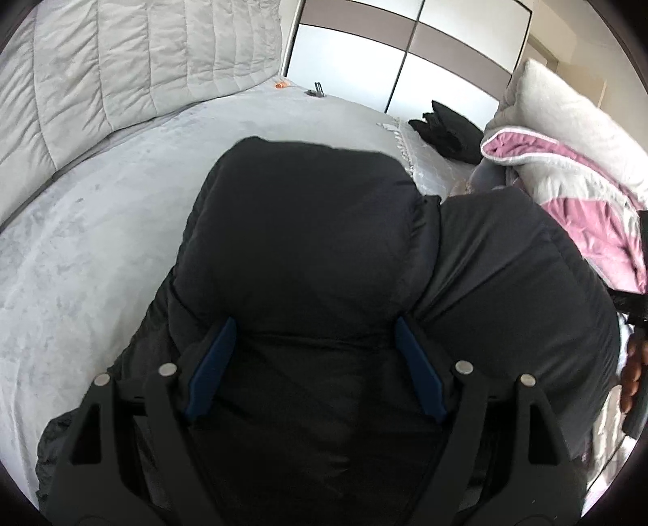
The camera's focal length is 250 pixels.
How far from the camera would you say pixel (111, 345) is? Tell me briefly.
Answer: 6.6 inches from the camera.
From where this photo was taken, how far away is pixel (383, 96)? Tell me briefly.
Answer: Roughly 62.1 inches.
Estimate the true distance between pixel (389, 75) and pixel (429, 89). Tell me briefly.
Answer: Close to 13.0 inches.
Compare pixel (420, 346) with pixel (429, 89): which one is closer to the camera? Answer in a sentence.
Answer: Pixel (420, 346) is closer to the camera.
Which one is closer up, pixel (389, 75) or pixel (122, 332)? Tell me briefly.
Answer: Looks like pixel (122, 332).
What's the distance between pixel (425, 385) and pixel (122, 332)? Answer in a sentence.
Answer: That's roughly 10.0 inches.
What is the distance between the camera and pixel (425, 385)? Answer in a sentence.
Answer: It's roughly 2.9 inches from the lens.
